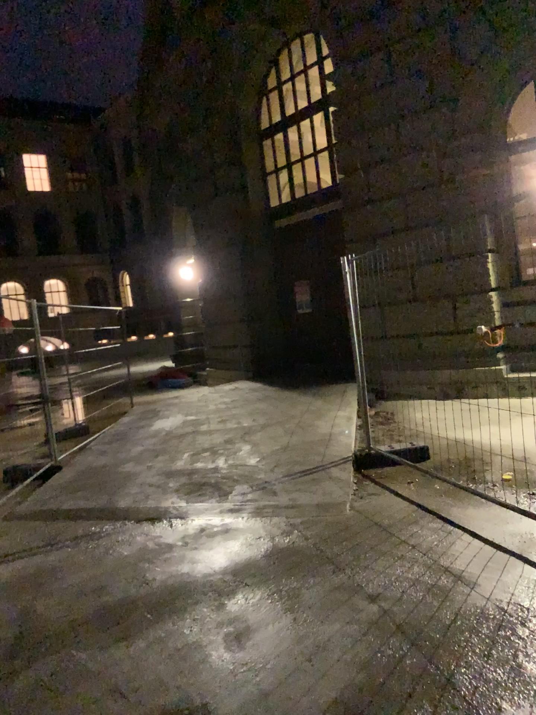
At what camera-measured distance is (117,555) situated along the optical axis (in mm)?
3836

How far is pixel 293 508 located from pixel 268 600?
4.69 ft

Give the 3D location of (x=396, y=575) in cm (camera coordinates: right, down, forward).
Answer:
(68, 118, 312)

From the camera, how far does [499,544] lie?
3.39 meters

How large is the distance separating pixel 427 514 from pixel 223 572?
1469 millimetres

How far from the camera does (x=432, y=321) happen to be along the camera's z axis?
166 inches

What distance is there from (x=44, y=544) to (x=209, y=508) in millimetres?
1197

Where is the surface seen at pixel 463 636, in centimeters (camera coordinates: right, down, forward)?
(82, 120, 249)

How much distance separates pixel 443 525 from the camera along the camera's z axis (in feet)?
12.4

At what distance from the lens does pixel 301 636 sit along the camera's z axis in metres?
2.62

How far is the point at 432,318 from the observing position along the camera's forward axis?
4.22m

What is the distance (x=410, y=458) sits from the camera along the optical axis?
4578 mm

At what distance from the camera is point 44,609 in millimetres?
3184

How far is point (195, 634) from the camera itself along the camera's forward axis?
108 inches

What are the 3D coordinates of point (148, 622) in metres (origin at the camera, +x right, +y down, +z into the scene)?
(-0.58, 1.33, 2.89)

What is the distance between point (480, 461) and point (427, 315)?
1.07 meters

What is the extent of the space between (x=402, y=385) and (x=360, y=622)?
240 cm
